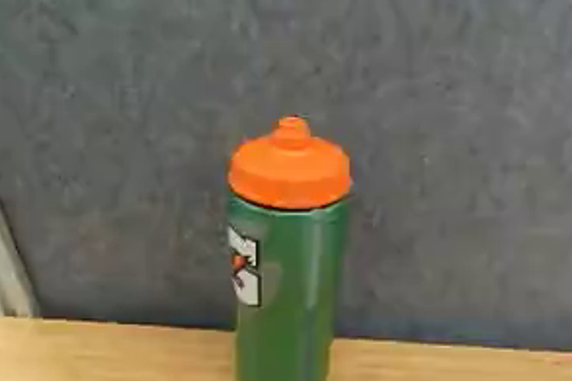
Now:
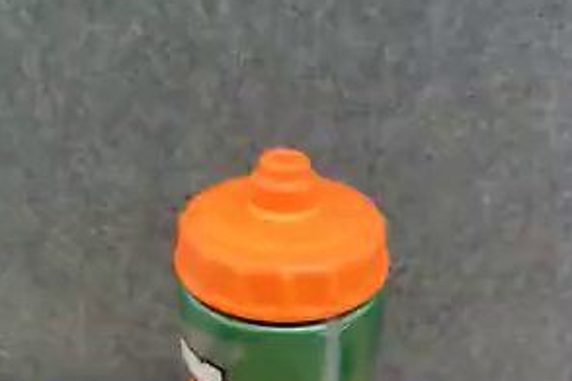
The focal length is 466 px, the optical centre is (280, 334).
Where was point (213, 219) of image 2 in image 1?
[252, 155]
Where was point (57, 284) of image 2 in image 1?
[127, 223]
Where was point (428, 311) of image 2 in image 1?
[392, 244]
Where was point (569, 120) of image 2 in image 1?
[476, 105]
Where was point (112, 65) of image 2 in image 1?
[180, 68]
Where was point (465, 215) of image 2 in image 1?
[413, 172]
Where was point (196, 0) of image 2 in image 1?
[236, 28]
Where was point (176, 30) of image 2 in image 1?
[222, 46]
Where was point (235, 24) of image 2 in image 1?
[260, 43]
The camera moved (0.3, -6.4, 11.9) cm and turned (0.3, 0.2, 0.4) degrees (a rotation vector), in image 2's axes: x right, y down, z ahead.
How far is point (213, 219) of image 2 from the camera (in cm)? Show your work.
Match in image 1: (252, 155)
Lens distortion: small
Corrected for the turn = (252, 155) rotated by (-0.3, -0.2, -0.4) degrees = (249, 158)
Shift in y = 158 - 219 = -61 px
Pixels from centre = 158 - 334 = -176 px
Depth = (focal length · move down - pixels from centre · move ahead) / shift = (466 · (-6.4) - (-176) · 11.9) / (-61) = (-2982.4 - (-2094.4)) / (-61) = -888 / (-61) = 14.6 cm
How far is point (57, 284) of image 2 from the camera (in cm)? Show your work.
Match in image 1: (127, 223)
Lens distortion: small
Corrected for the turn = (127, 223) rotated by (-0.3, -0.2, -0.4) degrees = (125, 227)
Shift in x = 125 - 57 = 68 px
Pixels from centre = 125 - 280 = -155 px
Depth = (focal length · move right - pixels from centre · move ahead) / shift = (466 · 0.3 - (-155) · 11.9) / 68 = (139.8 - (-1844.5)) / 68 = 1984.3 / 68 = 29.2 cm
